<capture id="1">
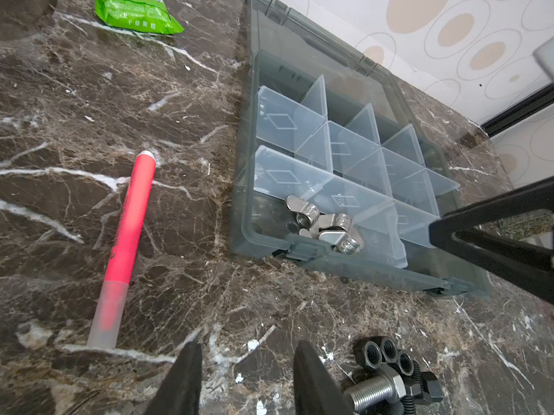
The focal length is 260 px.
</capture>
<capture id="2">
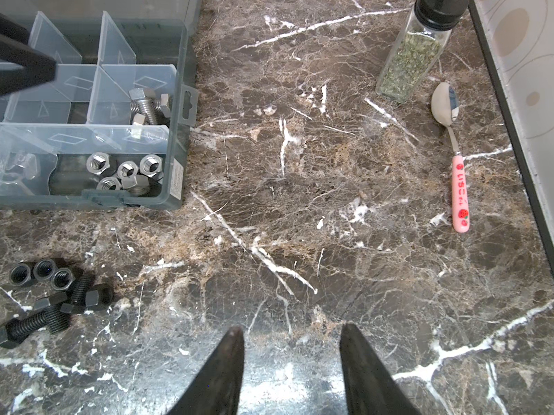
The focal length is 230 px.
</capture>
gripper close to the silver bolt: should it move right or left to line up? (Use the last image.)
left
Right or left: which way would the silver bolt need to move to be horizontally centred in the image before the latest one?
left
